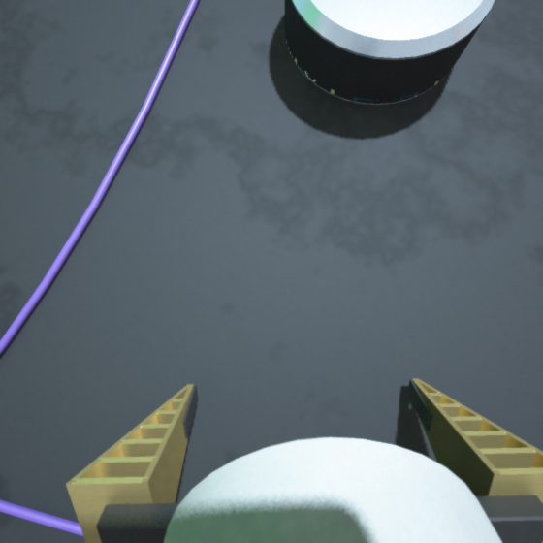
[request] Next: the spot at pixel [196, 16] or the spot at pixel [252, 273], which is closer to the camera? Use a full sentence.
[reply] Of the spot at pixel [252, 273] and the spot at pixel [196, 16], the one nearer the lens is the spot at pixel [252, 273].
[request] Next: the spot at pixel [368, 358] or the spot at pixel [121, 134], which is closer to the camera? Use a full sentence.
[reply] Of the spot at pixel [121, 134] and the spot at pixel [368, 358], the one nearer the lens is the spot at pixel [368, 358].
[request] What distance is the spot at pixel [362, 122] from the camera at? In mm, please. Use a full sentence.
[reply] From the look of it, the spot at pixel [362, 122] is 158 mm from the camera.
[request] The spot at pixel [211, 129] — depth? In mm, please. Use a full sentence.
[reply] The estimated depth of the spot at pixel [211, 129] from the camera is 160 mm.
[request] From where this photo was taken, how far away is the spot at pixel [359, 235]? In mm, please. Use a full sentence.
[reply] The spot at pixel [359, 235] has a depth from the camera of 149 mm.
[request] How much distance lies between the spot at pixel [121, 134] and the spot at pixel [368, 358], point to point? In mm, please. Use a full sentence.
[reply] The segment joining the spot at pixel [121, 134] and the spot at pixel [368, 358] has a length of 152 mm.
